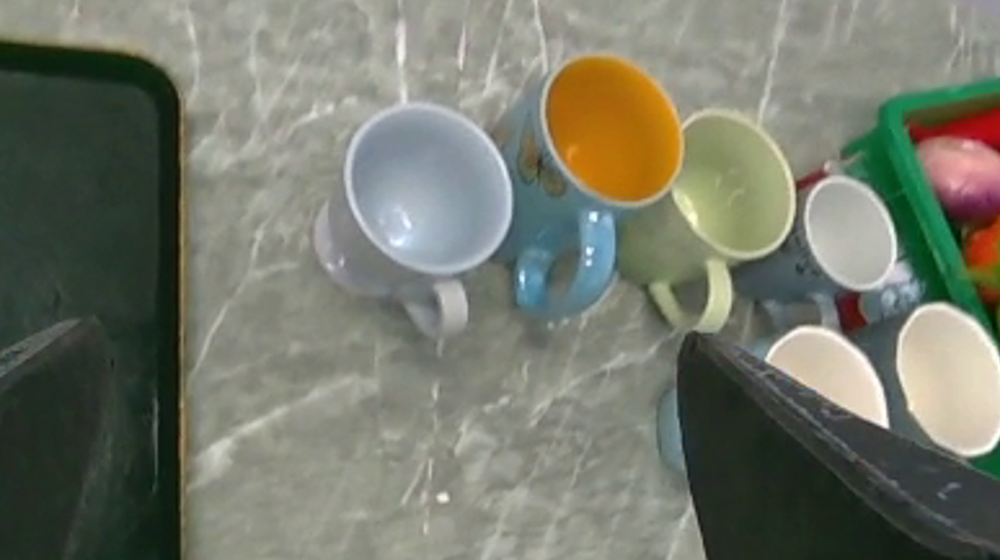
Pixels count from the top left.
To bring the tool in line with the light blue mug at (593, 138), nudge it right.
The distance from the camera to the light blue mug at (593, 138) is 55.1 cm.
